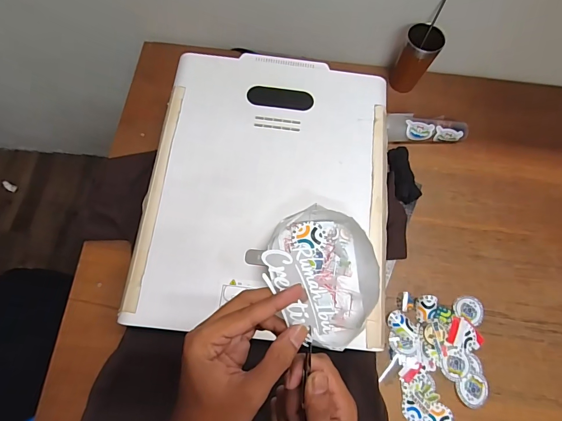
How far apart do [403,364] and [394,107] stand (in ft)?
1.977

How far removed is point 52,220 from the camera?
61.50 inches

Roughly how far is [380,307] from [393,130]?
448mm

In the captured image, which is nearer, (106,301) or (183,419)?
(183,419)

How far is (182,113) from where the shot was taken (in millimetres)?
639

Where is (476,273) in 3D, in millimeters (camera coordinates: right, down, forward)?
(409, 132, 739)

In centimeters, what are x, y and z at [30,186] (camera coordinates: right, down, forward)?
(-113.0, -10.7, 159.7)

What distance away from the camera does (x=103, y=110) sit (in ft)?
5.458

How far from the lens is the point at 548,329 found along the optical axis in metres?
0.717

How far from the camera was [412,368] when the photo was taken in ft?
2.202

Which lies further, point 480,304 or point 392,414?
point 480,304

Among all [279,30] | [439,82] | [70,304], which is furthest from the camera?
[279,30]

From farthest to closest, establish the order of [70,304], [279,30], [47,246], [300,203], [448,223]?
[47,246], [279,30], [448,223], [70,304], [300,203]

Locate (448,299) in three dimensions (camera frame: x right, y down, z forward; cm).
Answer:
(34.4, 18.3, 72.4)

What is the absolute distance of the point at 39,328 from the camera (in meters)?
0.994

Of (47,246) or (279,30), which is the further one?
(47,246)

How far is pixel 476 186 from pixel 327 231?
46.4 cm

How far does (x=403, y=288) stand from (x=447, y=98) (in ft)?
1.658

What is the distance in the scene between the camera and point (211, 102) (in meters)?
0.646

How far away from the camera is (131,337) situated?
0.599 m

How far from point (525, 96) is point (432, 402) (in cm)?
77.5

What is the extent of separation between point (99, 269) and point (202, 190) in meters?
0.294

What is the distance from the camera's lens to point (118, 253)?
0.718 m
